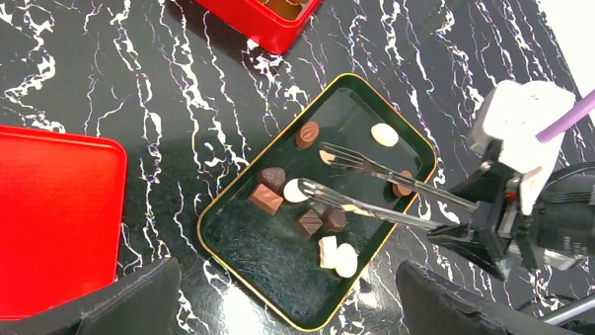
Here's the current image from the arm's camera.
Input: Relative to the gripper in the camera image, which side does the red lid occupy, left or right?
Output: Left
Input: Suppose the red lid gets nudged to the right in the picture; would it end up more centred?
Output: Yes
